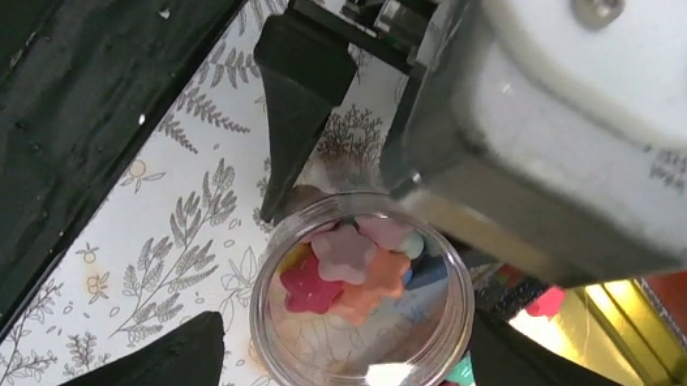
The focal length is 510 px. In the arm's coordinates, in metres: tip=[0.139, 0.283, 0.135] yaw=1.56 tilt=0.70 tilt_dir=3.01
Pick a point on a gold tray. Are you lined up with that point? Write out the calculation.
Gold tray: pixel (608, 329)
Spot straight below the gripper: (335, 289)
Gap right in the image ≈ 0.159 m
Gap up in the image ≈ -0.045 m
Image right, in the arm's axes = (cos(yaw), sin(yaw)) = (cos(1.56), sin(1.56)) = (0.011, 1.000)
Image up, in the arm's axes = (-sin(yaw), cos(yaw)) = (-1.000, 0.011)
Move = gap right × image right + gap up × image up = 0.159 × (0.011, 1.000) + (-0.045) × (-1.000, 0.011) = (0.047, 0.159) m
New position = tip + move = (0.139, 0.283) + (0.047, 0.159) = (0.186, 0.442) m
Length of the move = √(0.047² + 0.159²) = 0.166 m
Lined up (within 0.02 m)? 0.166 ≥ 0.02, so no
